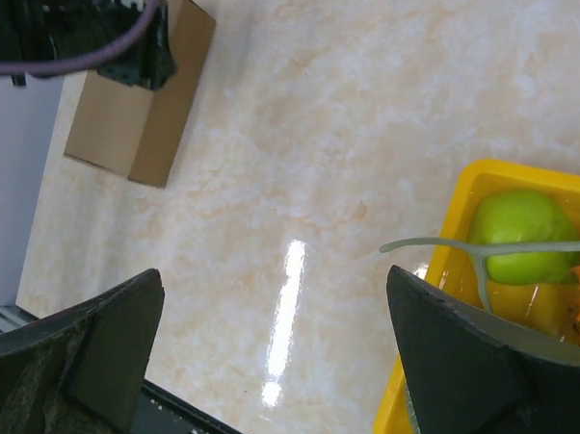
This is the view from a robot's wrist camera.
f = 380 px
(1) Please report the distance between the lens and the green apple at (521,236). (Unit: cm) Format: JSON
Solution: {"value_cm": 26.4}
(2) Measure the straight-line distance from pixel (379,379) to the green apple at (521,236). (Unit: cm) Format: JSON
Solution: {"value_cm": 19.3}
(3) Does pixel (392,81) or pixel (111,329) sit farther from the camera? Format: JSON
Solution: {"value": "pixel (392,81)"}
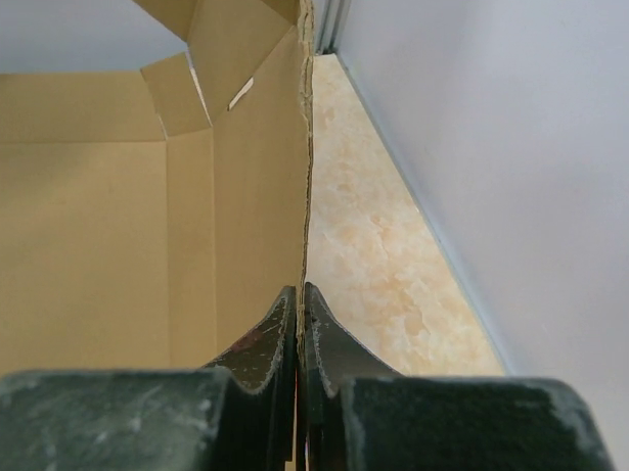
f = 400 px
(4) Please report the distance between the lens and the paper box at (87,249). (Unit: cm) Format: JSON
Solution: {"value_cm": 35.4}
(5) Measure the straight-line distance from pixel (320,325) to the paper box at (87,249). (Unit: cm) Format: JSON
Solution: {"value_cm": 32.3}
(6) Does pixel (506,265) or pixel (201,274) sit farther from the camera? Format: JSON
Solution: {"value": "pixel (506,265)"}
